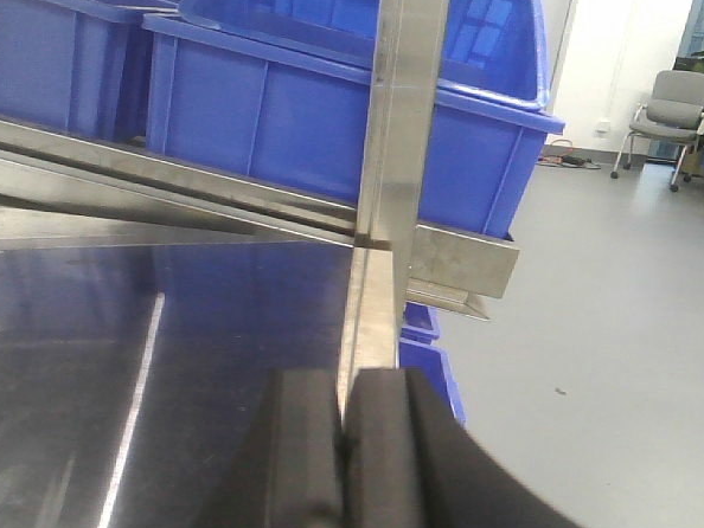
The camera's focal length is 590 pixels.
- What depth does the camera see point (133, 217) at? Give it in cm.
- about 62.3 cm
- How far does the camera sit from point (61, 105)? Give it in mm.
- about 640 mm
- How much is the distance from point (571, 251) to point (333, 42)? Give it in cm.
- about 206.3 cm
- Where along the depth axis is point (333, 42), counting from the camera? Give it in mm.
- about 868 mm
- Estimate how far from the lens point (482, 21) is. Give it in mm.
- about 852 mm
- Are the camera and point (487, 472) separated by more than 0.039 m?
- yep
